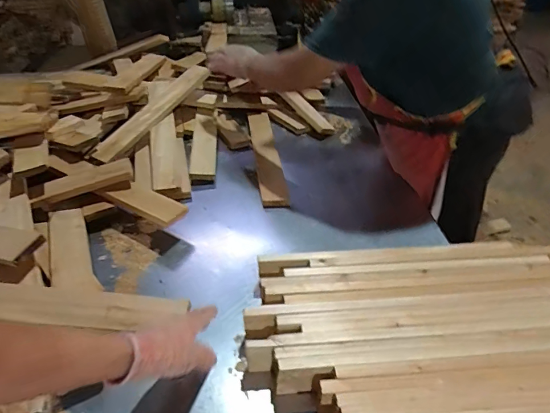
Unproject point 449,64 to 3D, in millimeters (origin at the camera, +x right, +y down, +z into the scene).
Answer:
(462, -375, 1067)

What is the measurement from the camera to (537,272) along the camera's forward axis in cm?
72.4

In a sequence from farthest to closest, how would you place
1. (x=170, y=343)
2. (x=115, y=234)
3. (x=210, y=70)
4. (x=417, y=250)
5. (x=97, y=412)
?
1. (x=210, y=70)
2. (x=115, y=234)
3. (x=417, y=250)
4. (x=97, y=412)
5. (x=170, y=343)

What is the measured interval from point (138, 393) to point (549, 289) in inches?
27.34

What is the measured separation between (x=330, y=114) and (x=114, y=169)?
0.785 meters

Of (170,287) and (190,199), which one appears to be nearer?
(170,287)

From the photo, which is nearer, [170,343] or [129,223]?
[170,343]

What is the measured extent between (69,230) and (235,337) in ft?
1.422

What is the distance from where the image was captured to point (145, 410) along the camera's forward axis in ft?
1.922

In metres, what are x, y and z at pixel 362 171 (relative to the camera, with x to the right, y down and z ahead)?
(0.251, -0.099, 1.154)

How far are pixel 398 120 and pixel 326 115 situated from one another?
438 millimetres

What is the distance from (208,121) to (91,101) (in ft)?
1.217

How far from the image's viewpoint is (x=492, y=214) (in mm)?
2165

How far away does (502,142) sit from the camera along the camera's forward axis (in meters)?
0.993

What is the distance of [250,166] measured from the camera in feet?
3.655

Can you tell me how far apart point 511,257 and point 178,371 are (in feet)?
2.060

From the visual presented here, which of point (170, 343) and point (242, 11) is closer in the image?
point (170, 343)

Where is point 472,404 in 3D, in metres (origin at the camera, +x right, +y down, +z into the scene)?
(0.263, 0.262, 0.535)

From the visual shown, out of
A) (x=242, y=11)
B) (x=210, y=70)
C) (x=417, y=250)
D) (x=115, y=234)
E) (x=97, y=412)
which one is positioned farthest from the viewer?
(x=242, y=11)

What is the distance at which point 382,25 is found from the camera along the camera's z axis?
923mm

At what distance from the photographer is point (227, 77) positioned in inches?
49.05

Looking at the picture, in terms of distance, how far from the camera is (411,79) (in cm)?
108.3

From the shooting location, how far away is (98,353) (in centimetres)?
41.5
